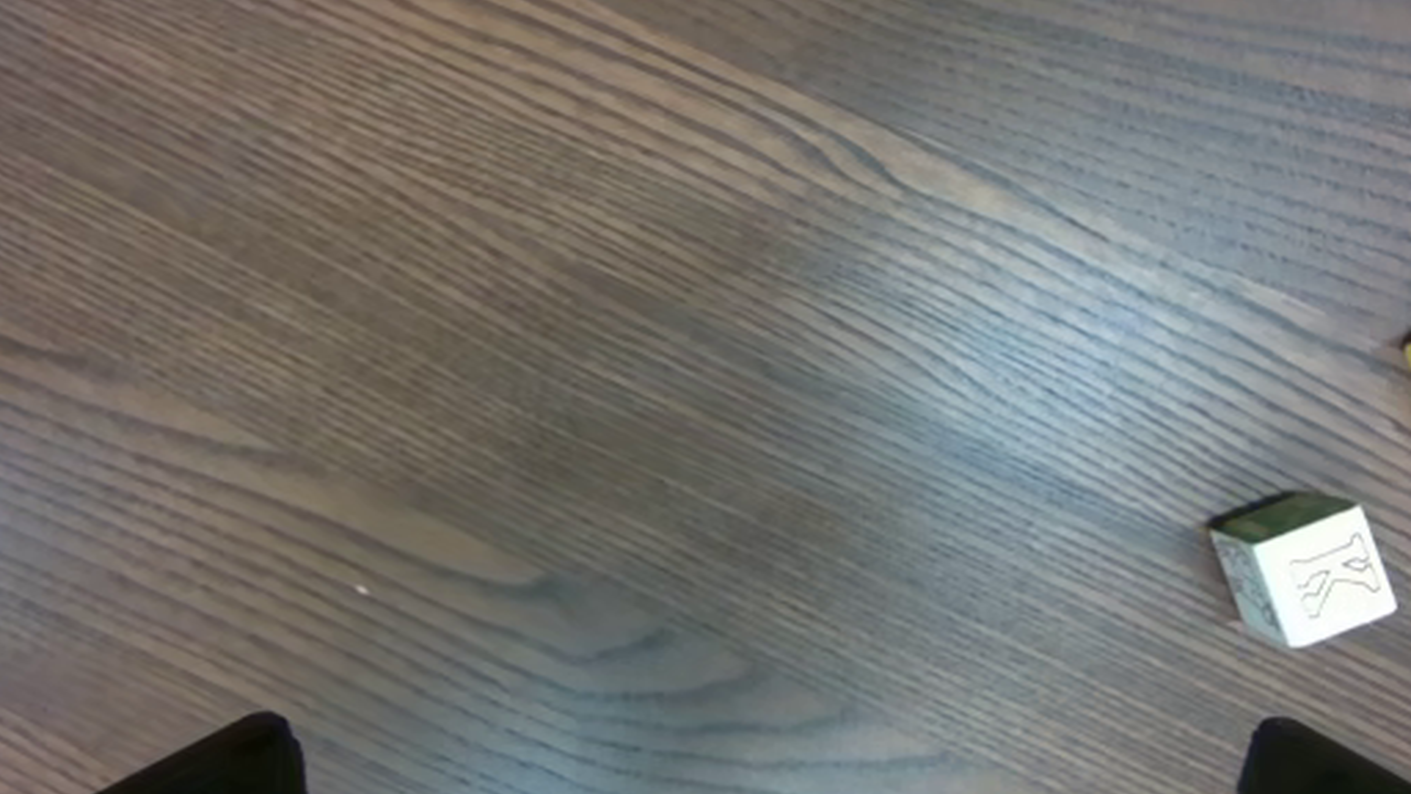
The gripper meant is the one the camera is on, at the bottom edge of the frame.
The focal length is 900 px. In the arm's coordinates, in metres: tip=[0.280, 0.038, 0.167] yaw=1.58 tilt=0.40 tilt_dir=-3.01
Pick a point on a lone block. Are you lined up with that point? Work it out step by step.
Lone block: pixel (1304, 566)
Where the gripper would land: (781, 529)
Offset right in the image ≈ 0.137 m
Offset up in the image ≈ -0.002 m
Image right, in the arm's axes = (cos(yaw), sin(yaw)) = (cos(1.58), sin(1.58)) = (-0.009, 1.000)
Image up, in the arm's axes = (-sin(yaw), cos(yaw)) = (-1.000, -0.009)
Move = offset right × image right + offset up × image up = 0.137 × (-0.009, 1.000) + (-0.002) × (-1.000, -0.009) = (0.001, 0.137) m
Goal = tip + move = (0.280, 0.038) + (0.001, 0.137) = (0.281, 0.175) m
Distance to move = √(0.001² + 0.137²) = 0.137 m
Lined up (within 0.02 m)? 0.137 ≥ 0.02, so no
